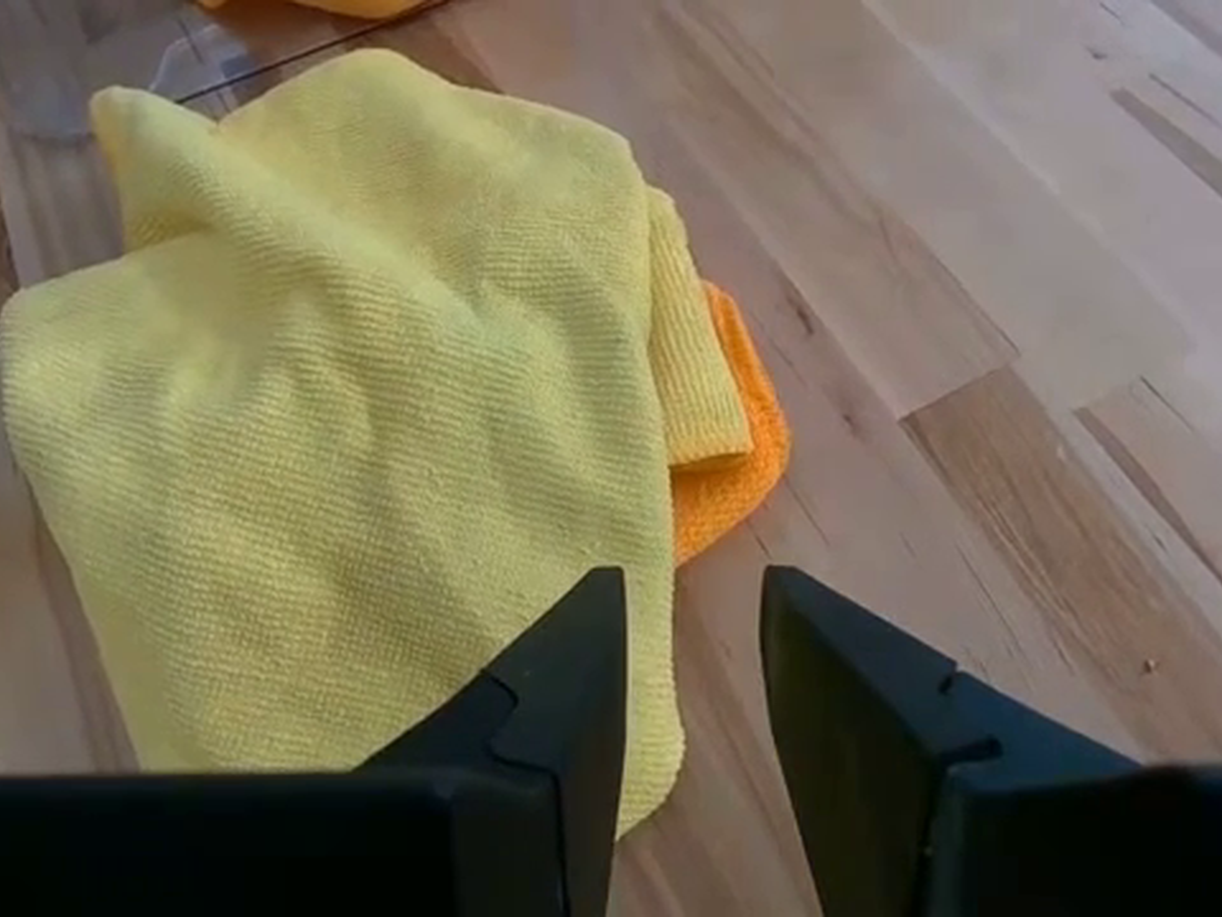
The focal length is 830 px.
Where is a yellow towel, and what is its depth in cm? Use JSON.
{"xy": [342, 411], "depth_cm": 18.0}
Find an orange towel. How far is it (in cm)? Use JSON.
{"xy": [721, 492], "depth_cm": 20.7}
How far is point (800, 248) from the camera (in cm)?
26.2
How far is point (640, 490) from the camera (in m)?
0.18
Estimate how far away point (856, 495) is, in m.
0.23
